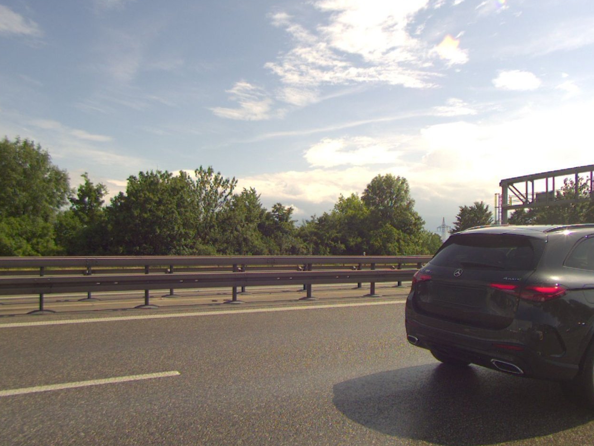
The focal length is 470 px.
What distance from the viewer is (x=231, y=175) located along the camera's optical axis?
39.2 m

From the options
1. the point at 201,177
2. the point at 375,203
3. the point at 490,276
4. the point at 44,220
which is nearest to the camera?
the point at 490,276

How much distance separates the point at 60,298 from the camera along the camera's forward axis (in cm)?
1032

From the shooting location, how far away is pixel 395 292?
4642mm

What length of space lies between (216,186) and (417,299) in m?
34.9

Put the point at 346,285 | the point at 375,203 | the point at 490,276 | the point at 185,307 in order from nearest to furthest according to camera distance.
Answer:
the point at 490,276 < the point at 185,307 < the point at 346,285 < the point at 375,203

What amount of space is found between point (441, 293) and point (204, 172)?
3662cm

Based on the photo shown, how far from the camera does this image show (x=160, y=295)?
11468 mm

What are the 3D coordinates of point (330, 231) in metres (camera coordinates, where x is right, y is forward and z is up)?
(3.08, 43.25, -0.78)

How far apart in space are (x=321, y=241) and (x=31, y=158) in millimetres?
24343

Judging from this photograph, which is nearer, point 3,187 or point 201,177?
point 3,187

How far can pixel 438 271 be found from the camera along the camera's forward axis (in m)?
4.32

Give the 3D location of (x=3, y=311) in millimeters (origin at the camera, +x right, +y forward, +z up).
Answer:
(-5386, 8375, -1551)

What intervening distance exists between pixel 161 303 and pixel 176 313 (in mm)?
1204

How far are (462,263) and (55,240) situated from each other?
1316 inches

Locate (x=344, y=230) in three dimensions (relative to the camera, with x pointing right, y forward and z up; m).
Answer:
(4.41, 43.39, -0.69)

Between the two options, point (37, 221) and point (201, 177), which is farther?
point (201, 177)

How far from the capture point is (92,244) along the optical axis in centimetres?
3262

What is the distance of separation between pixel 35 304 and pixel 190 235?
28861mm

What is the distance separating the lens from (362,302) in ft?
34.1

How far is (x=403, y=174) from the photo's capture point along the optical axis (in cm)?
4811

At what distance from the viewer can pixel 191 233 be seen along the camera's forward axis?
126 feet
